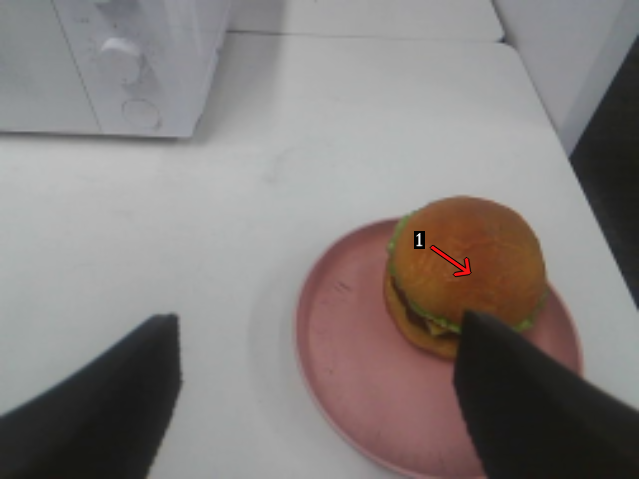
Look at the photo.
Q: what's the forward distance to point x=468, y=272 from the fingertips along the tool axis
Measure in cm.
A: 17.4 centimeters in the pointing direction.
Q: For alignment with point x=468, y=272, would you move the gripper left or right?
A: Right, judging by the image.
